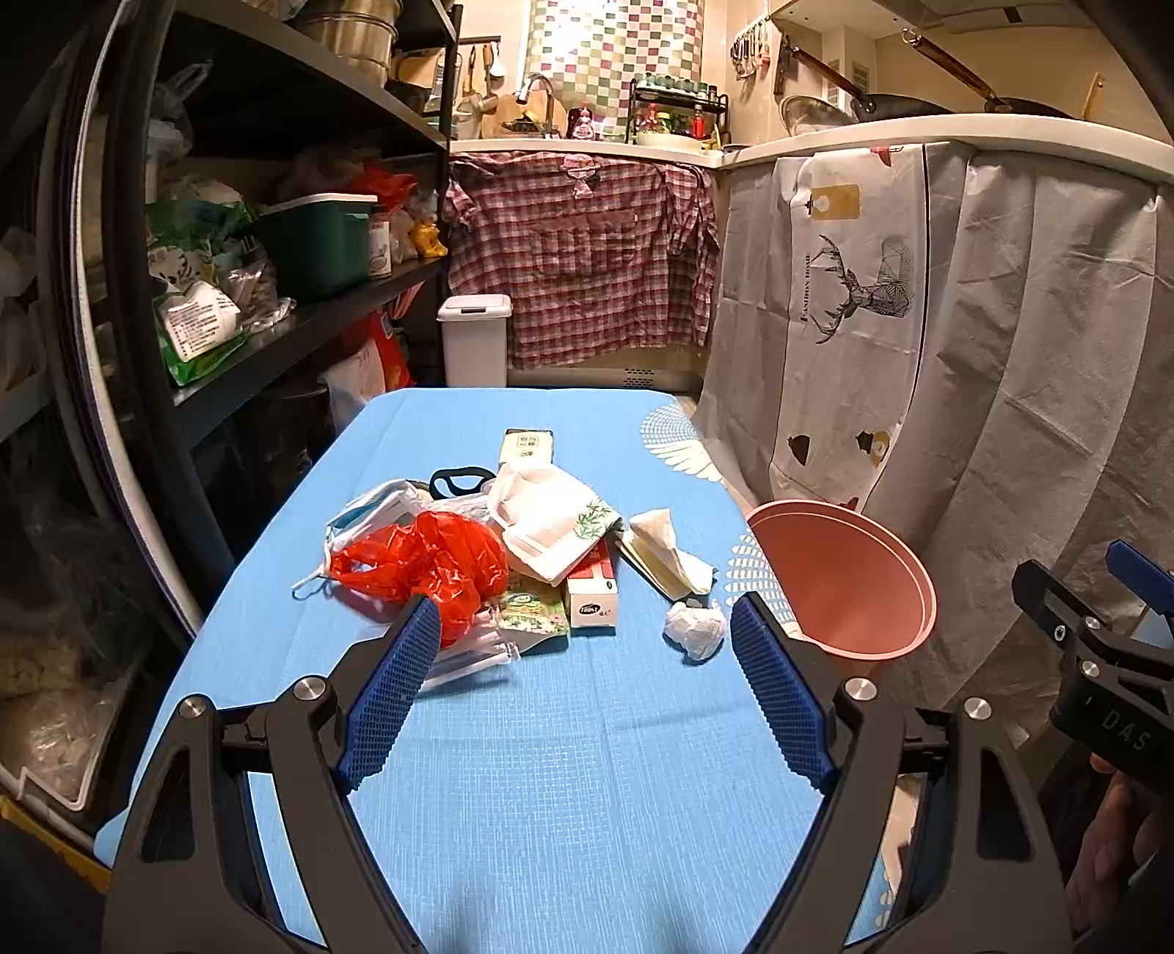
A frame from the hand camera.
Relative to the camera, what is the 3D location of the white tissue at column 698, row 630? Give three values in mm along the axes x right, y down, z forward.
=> (72, 100, 278)
